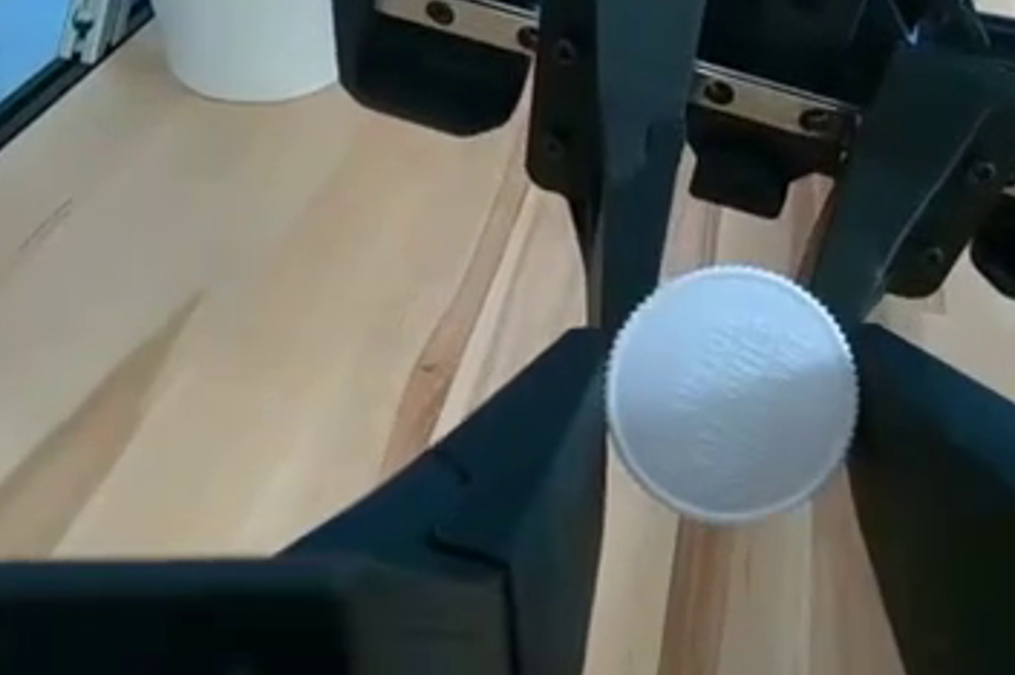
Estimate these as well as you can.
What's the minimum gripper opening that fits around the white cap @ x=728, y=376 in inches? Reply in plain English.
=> 1.0 inches, roughly.
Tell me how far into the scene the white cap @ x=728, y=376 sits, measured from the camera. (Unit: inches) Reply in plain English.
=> 3.7 inches from the camera.
